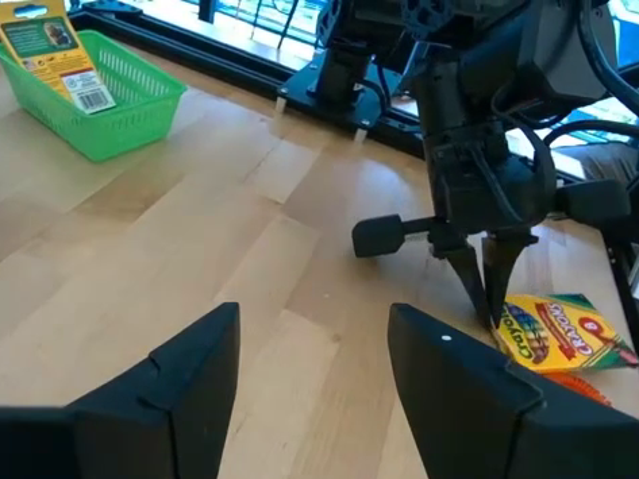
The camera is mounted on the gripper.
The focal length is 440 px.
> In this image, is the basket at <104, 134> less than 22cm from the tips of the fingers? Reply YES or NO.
NO
